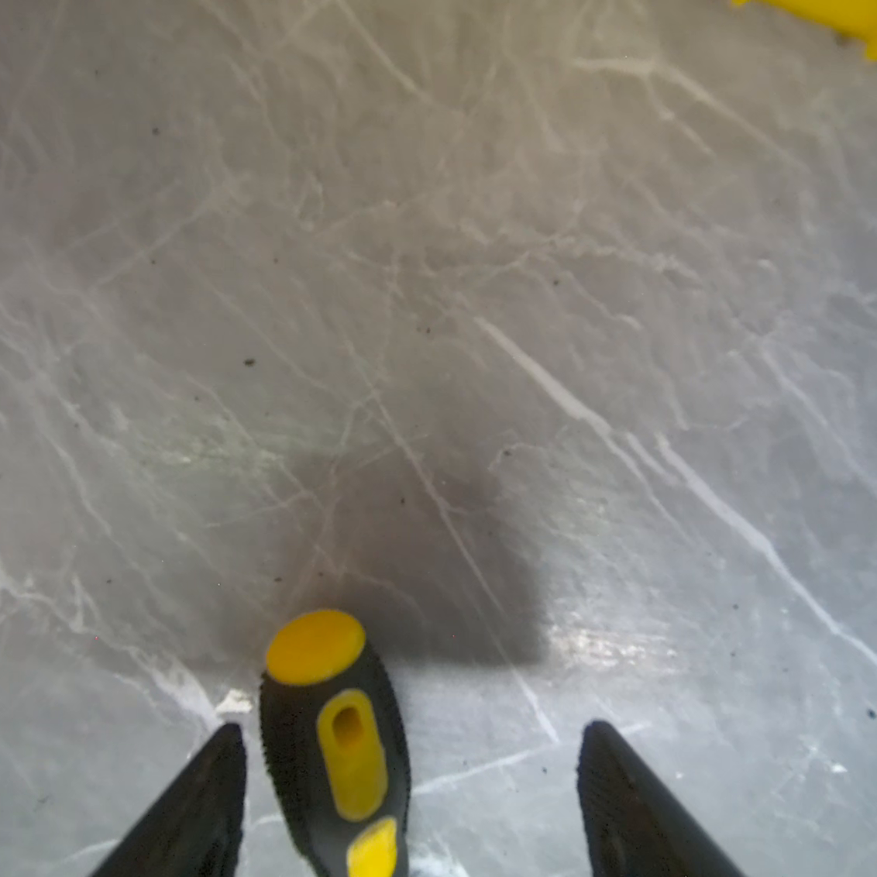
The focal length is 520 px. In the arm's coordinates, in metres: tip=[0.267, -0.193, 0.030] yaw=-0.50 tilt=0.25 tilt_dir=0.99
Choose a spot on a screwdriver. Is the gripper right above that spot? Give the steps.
Screwdriver: pixel (328, 708)
Going straight down, the gripper lands at: (415, 684)
Error right in the image ≈ -0.016 m
Error up in the image ≈ 0.012 m (measured parallel to the ground, though from here the point appears below the landing spot)
Image right, in the arm's axes = (cos(yaw), sin(yaw)) = (cos(-0.50), sin(-0.50)) = (0.878, -0.479)
Image up, in the arm's axes = (-sin(yaw), cos(yaw)) = (0.479, 0.878)
Move = error right · image right + error up · image up = -0.016 · (0.878, -0.479) + 0.012 · (0.479, 0.878) = (-0.008, 0.018) m
New position = tip + move = (0.267, -0.193) + (-0.008, 0.018) = (0.259, -0.175) m
Length of the move = √((-0.008)² + 0.018²) = 0.01970 m
Lined up (within 0.02 m)? 0.01970 < 0.02, so yes
